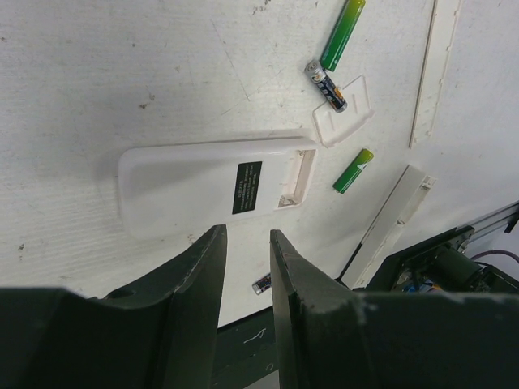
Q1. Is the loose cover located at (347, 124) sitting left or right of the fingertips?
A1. Right!

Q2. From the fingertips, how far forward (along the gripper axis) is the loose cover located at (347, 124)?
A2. Estimated 11.8cm.

